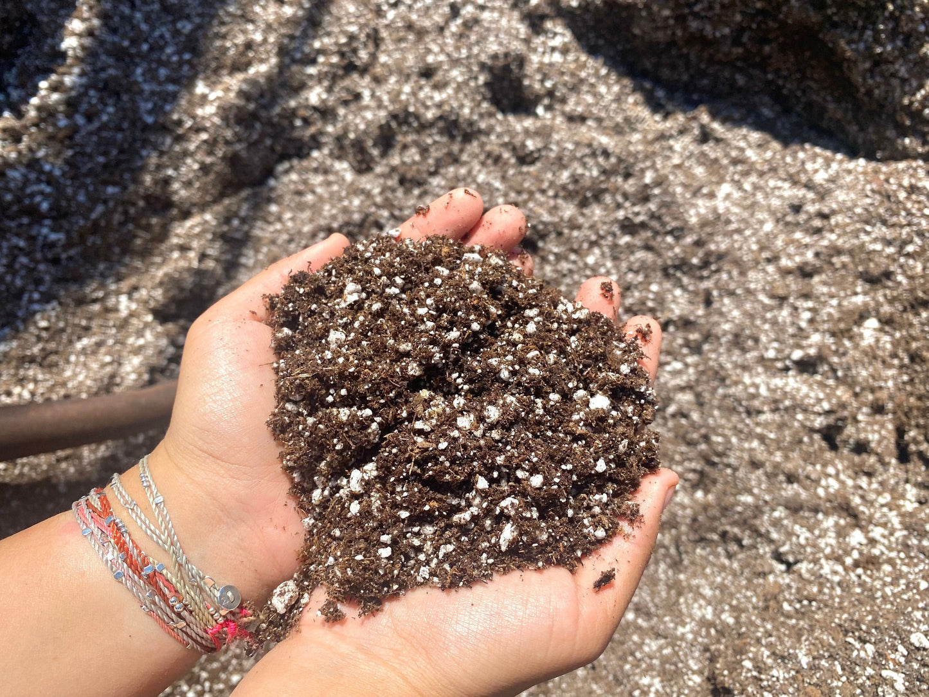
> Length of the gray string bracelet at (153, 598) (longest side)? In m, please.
0.061
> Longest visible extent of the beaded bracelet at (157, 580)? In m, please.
0.063
